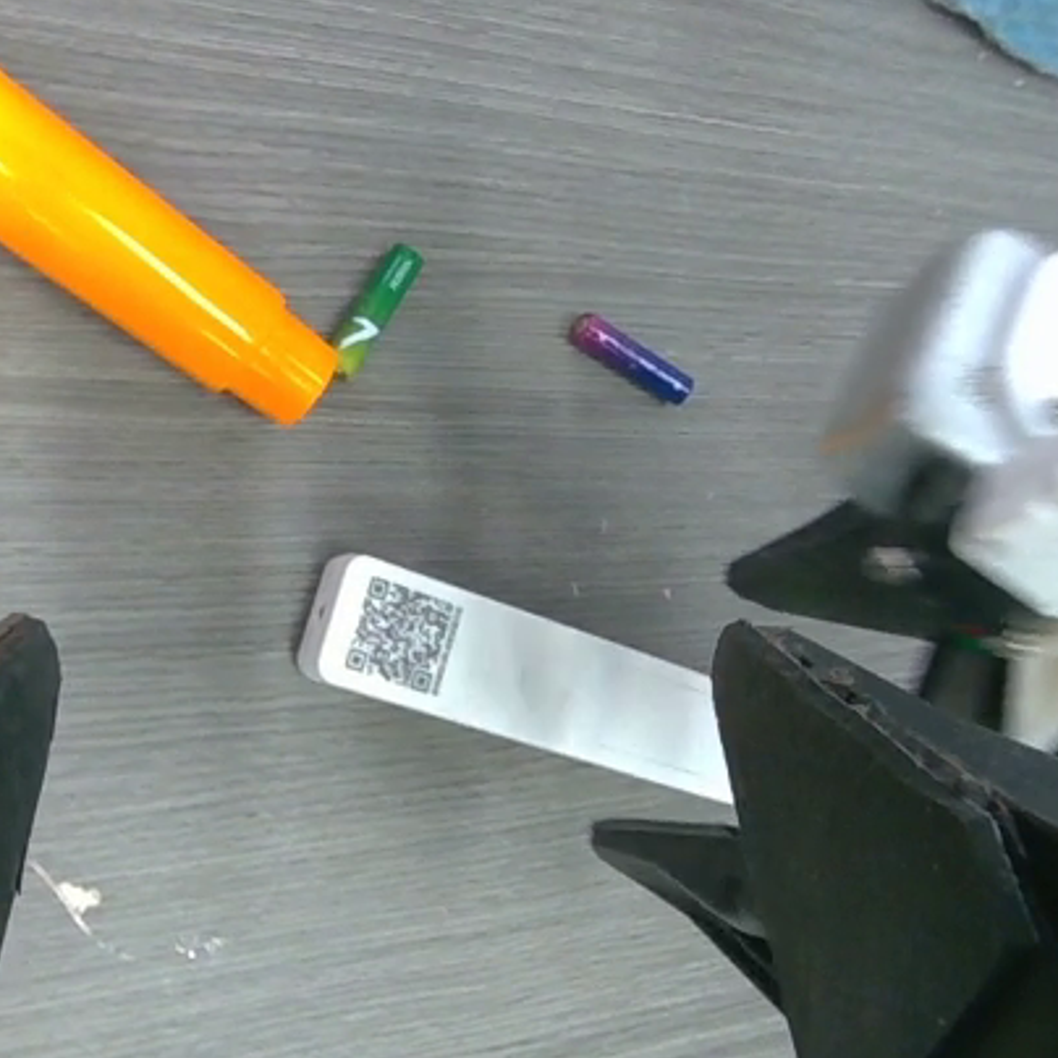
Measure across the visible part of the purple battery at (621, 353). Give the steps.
Actual size ≈ 4.5 cm
Opposite edges: (573, 323), (688, 396)
Size in pixels = √((688 − 573)² + (396 − 323)²) = 136 px
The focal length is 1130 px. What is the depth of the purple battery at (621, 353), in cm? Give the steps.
Distance = focal length × actual size / size in pixels = 1130 × 4.5 / 136 = 37.4 cm
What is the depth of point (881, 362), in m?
0.168
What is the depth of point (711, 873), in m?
0.234
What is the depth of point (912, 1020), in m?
0.095
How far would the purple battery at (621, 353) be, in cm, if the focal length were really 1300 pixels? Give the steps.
Distance = focal length × actual size / size in pixels = 1300 × 4.5 / 136 = 43.0 cm
